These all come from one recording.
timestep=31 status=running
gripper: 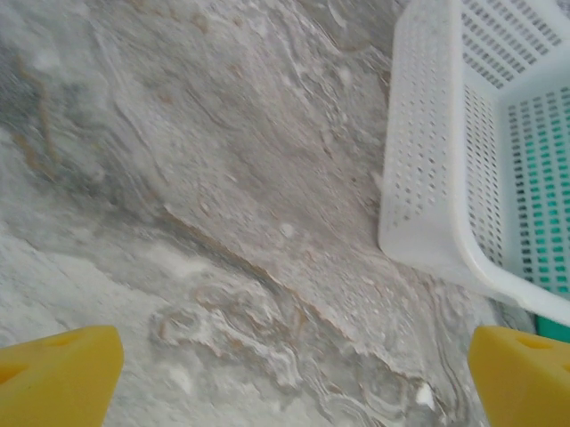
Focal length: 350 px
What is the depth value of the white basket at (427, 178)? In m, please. 0.229 metres
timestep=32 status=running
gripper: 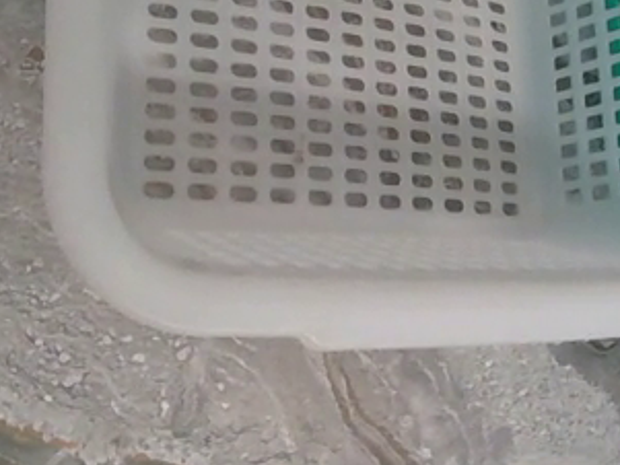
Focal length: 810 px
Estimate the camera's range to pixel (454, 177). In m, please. 0.343 metres
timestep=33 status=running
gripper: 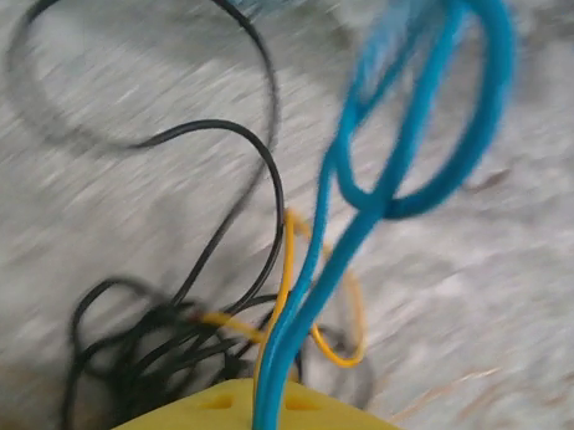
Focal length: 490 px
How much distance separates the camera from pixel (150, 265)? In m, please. 0.111 metres
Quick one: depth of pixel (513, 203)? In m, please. 0.190 metres
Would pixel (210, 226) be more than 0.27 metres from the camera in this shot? no
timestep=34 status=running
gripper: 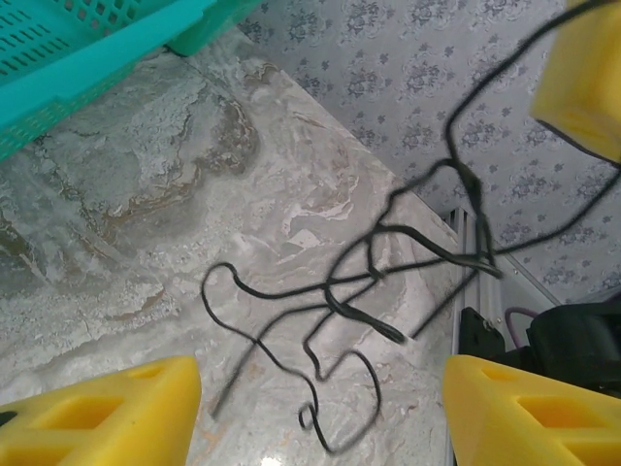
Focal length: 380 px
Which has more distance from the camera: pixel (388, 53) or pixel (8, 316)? pixel (388, 53)
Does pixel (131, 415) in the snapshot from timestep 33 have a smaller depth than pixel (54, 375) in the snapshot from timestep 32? yes
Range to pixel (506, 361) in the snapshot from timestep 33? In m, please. 0.155 metres
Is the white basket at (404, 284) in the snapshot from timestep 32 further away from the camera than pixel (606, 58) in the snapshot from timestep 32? no
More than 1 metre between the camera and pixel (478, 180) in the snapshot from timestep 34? no
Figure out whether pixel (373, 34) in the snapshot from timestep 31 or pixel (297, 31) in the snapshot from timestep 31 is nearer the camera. pixel (297, 31) in the snapshot from timestep 31
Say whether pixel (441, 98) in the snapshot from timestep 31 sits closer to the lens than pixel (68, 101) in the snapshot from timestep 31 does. no
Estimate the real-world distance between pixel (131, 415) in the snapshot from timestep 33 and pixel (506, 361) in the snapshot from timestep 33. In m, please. 0.116 metres
